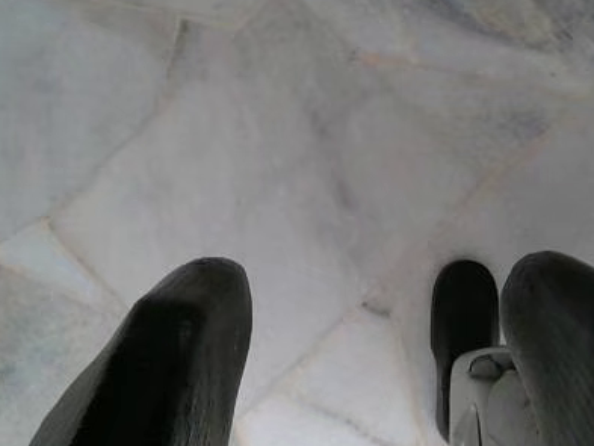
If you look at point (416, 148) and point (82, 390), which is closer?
point (82, 390)

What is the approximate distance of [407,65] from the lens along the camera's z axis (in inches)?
27.06

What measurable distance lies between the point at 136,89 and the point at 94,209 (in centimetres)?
14.8

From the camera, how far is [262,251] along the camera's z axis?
0.697 meters

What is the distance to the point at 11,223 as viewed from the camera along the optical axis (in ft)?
2.455

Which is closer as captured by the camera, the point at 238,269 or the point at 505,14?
the point at 238,269

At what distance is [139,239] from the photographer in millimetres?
721

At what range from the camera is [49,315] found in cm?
73.4

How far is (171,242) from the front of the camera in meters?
0.714

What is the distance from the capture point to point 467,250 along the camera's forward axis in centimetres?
66.4

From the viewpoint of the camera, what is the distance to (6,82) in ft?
2.498

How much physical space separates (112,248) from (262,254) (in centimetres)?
17.7

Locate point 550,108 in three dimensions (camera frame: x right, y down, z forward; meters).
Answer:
(0.279, -0.126, 0.663)

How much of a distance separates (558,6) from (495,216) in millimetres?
245

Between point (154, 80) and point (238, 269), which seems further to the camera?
point (154, 80)

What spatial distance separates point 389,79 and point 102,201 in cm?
35.9

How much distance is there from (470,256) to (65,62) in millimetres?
523

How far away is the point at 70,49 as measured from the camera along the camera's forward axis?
75.0 cm

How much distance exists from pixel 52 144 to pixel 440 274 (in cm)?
47.6

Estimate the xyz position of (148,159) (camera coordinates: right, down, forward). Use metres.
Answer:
(-0.171, -0.073, 0.725)

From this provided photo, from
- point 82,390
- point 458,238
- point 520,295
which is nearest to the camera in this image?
point 82,390

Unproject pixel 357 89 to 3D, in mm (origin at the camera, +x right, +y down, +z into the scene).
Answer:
(68, -149, 693)

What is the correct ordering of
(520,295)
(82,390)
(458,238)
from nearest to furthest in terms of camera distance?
(82,390)
(520,295)
(458,238)
